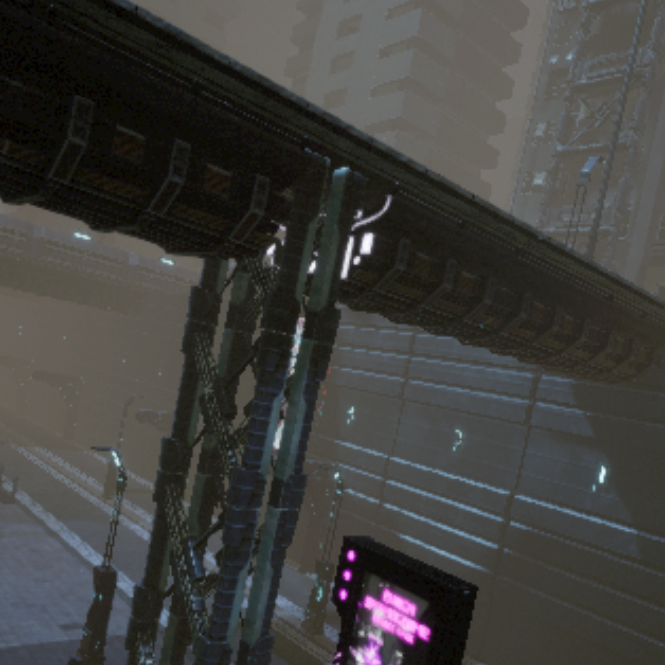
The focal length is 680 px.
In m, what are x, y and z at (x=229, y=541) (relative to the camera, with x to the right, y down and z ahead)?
(-1.71, 3.53, 11.03)

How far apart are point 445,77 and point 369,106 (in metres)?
6.28

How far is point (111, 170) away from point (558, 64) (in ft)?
130

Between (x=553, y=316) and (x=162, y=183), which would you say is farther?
(x=553, y=316)

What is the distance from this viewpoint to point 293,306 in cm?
1152

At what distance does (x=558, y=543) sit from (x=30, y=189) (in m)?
18.1

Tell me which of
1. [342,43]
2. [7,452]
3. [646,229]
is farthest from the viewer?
[342,43]

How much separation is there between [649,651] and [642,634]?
477 millimetres

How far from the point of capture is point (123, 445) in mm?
45603

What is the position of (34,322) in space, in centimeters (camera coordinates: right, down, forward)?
(-2738, -50, 6377)

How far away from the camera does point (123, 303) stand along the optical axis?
4621 cm

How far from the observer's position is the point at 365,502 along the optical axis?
27435mm

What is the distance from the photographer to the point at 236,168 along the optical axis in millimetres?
10564

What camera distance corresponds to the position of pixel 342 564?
1027 cm

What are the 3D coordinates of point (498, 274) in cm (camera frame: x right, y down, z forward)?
(351, -114, 1445)

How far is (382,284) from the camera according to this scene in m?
12.6

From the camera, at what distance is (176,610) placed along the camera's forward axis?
43.9ft

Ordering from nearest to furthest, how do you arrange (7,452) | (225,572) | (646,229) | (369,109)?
(225,572) < (646,229) < (7,452) < (369,109)

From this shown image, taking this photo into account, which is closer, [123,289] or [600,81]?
[600,81]

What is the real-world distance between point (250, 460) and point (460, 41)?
52351mm

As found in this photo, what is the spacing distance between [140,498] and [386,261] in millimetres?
28921

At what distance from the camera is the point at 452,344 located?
25795 mm

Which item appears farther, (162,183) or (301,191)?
(301,191)
